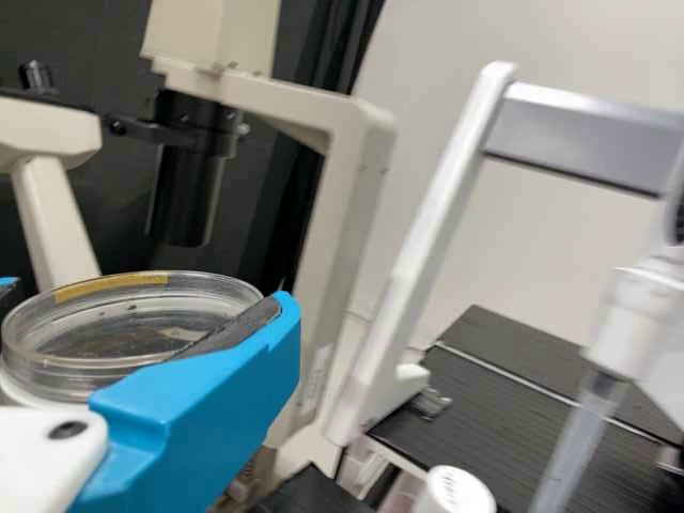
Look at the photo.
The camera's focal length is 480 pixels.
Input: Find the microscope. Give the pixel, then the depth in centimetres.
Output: (x=353, y=181), 28.2 centimeters
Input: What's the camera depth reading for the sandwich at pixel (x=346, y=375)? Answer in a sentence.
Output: This image doesn't seem to have a sandwich in it.
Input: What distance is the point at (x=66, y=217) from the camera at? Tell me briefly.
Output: Looks like 39.0 centimeters.
